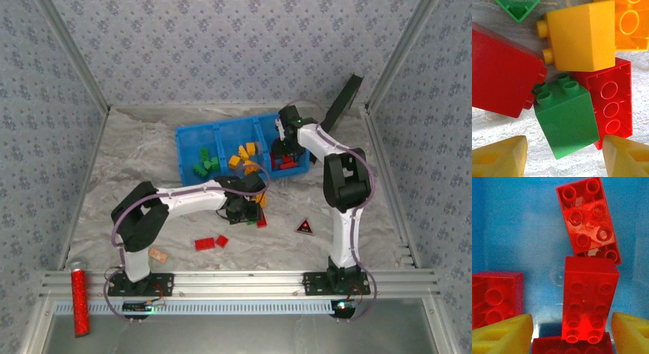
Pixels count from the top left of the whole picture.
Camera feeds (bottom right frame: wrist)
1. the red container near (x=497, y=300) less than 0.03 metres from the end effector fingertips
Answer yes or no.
No
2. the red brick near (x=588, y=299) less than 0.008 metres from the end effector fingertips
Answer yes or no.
No
